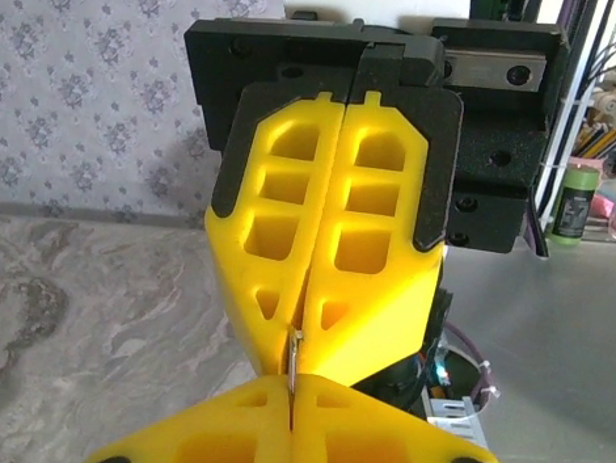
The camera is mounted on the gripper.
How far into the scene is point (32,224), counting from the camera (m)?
Around 0.685 metres.
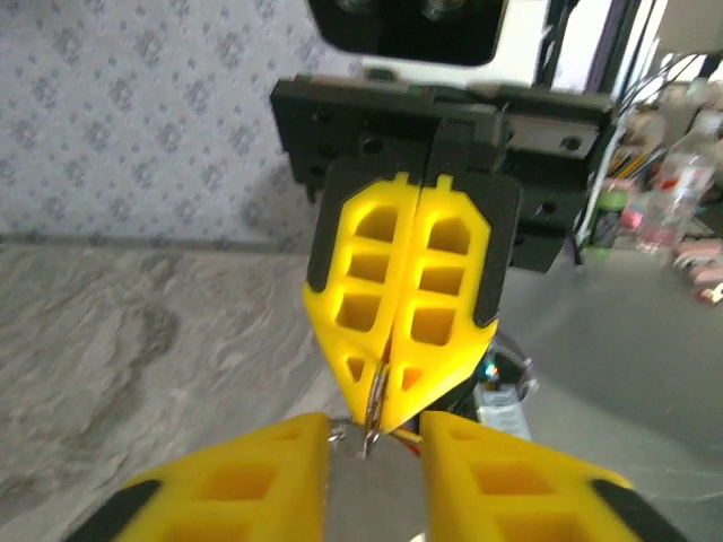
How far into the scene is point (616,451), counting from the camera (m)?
Around 0.443 metres.
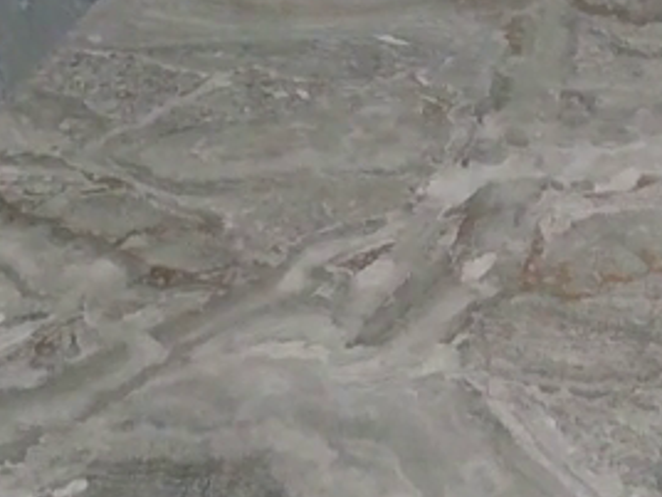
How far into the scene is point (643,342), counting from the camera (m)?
Around 0.217 metres.
